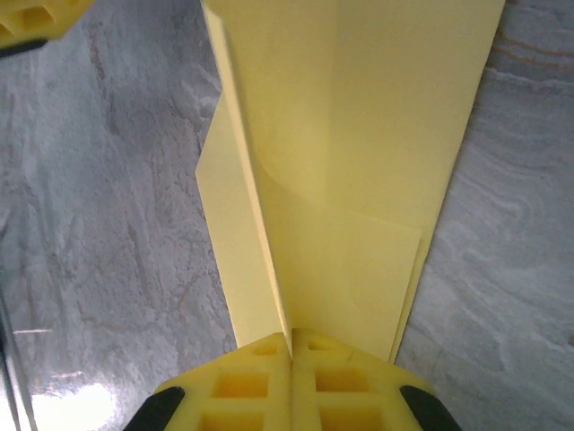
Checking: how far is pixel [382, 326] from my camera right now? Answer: Roughly 0.086 metres.
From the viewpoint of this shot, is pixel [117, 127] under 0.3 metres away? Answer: yes
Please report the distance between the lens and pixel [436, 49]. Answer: That's 0.087 metres.
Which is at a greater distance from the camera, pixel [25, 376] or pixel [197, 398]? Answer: Pixel [25, 376].
